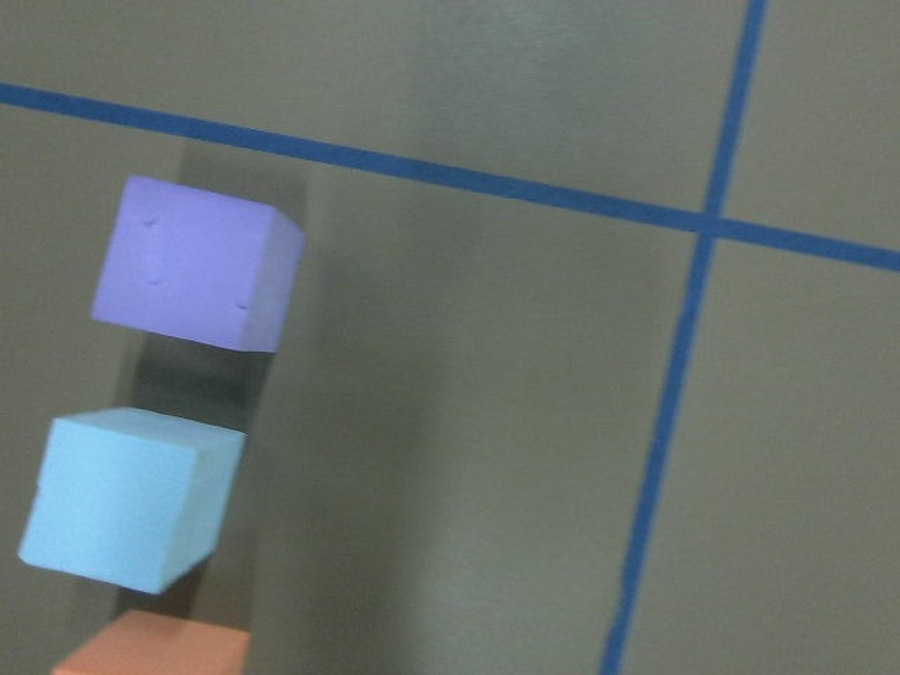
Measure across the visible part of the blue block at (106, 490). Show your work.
Physical span ≈ 8.2 cm
Edges: (40, 475), (221, 518)
Apparent span = √((221 − 40)² + (518 − 475)²) = 186 px
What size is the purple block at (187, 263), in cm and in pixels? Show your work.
Physical span ≈ 8.0 cm
Edges: (110, 246), (291, 287)
Apparent span = √((291 − 110)² + (287 − 246)²) = 186 px
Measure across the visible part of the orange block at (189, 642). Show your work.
Physical span ≈ 6.8 cm
Edges: (89, 642), (248, 642)
Apparent span = 248 − 89 = 159 px
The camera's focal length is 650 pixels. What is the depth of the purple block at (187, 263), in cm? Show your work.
Depth = focal length × physical span / apparent span = 650 × 8.0 / 186 = 28.0 cm
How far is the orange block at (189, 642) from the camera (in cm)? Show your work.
Depth = focal length × physical span / apparent span = 650 × 6.8 / 159 = 27.8 cm
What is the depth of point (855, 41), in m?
0.328
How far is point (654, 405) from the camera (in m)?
0.322
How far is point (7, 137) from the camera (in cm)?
32.1
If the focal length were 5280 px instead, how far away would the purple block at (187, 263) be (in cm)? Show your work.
Depth = focal length × physical span / apparent span = 5280 × 8.0 / 186 = 227.1 cm
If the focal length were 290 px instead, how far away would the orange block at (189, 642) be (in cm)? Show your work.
Depth = focal length × physical span / apparent span = 290 × 6.8 / 159 = 12.4 cm
